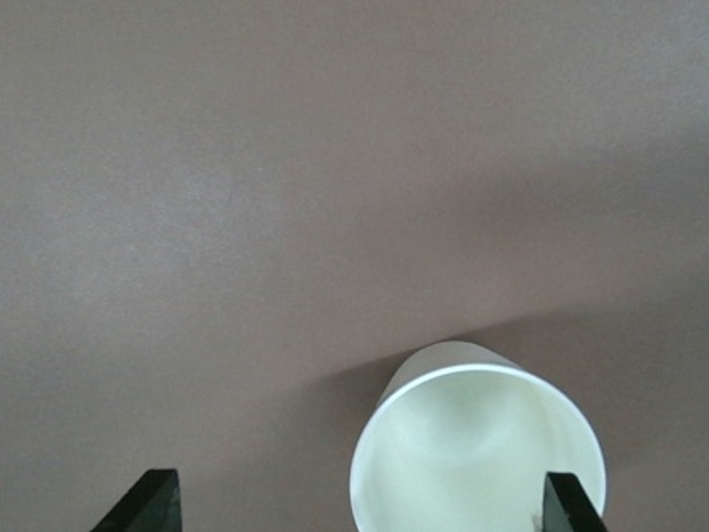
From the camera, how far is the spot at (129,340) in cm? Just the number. 27.1
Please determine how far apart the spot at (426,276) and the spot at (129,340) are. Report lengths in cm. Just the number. 13.0
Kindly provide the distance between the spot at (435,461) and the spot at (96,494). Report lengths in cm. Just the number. 15.0
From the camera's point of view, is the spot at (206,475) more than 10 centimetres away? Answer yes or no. yes
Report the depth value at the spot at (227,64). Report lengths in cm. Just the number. 25.8
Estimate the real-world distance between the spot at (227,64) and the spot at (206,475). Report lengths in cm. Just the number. 17.6
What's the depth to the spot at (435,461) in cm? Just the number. 26.3
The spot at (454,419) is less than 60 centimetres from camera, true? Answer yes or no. yes
